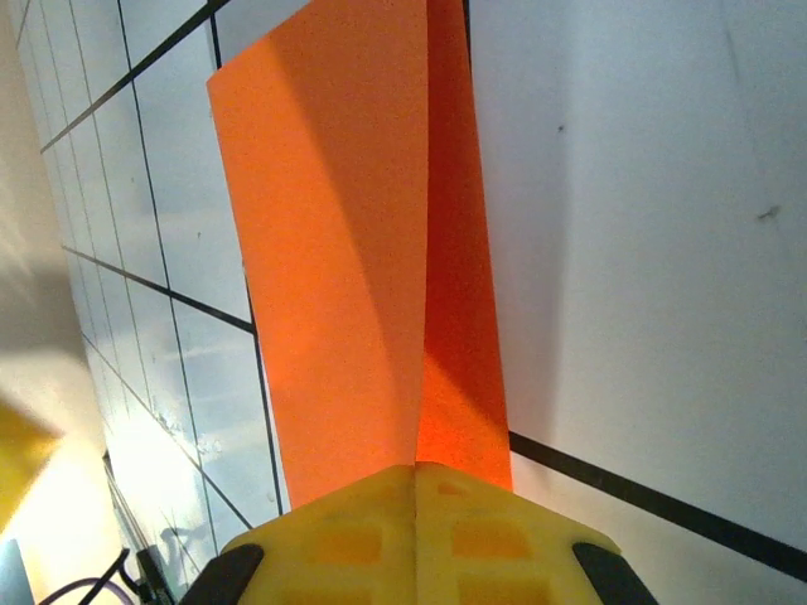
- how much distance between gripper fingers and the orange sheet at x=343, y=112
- approx. 7.8 cm
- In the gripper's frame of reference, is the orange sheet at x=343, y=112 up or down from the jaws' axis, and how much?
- 6.2 cm up
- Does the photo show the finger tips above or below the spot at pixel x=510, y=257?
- below
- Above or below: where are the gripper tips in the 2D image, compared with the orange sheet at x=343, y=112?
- below
